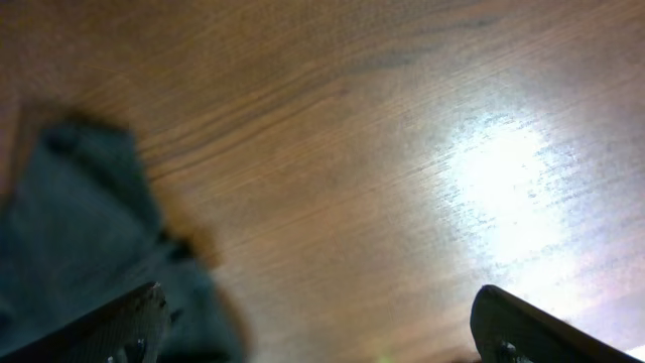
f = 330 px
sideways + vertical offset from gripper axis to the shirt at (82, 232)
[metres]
left: 0.180 / down: 0.066
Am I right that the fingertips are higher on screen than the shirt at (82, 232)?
no
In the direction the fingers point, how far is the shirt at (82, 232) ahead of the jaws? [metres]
0.133
